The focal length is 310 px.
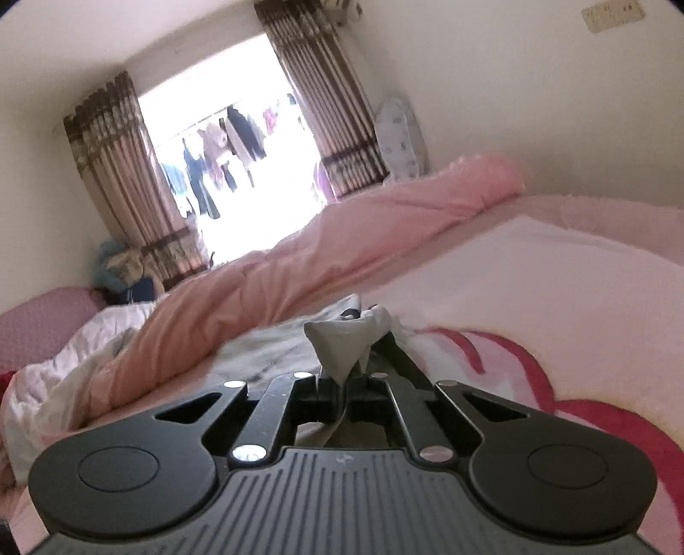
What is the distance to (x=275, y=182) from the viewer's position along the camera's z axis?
299.5 centimetres

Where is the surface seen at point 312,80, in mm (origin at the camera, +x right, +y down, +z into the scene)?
(-264, -1593, 2101)

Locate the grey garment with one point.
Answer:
[342, 345]

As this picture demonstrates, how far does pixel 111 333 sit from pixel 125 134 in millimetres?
1656

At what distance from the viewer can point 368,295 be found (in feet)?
1.988

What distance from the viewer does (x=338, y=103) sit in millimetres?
2191

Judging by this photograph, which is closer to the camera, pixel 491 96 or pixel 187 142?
pixel 491 96

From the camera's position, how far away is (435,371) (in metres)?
0.334

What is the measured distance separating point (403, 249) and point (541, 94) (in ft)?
3.273

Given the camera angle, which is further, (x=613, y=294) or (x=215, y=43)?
(x=215, y=43)

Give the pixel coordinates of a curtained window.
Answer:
(238,171)

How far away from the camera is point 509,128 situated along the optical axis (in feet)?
4.171

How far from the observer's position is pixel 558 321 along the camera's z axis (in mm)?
298

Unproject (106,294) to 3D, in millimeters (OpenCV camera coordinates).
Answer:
(-1805, 82, 1883)

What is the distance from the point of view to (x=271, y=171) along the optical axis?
9.679ft

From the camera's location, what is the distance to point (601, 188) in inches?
35.97

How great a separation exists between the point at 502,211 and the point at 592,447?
0.747m

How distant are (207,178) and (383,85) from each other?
6.241 feet

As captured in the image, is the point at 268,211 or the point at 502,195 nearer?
the point at 502,195
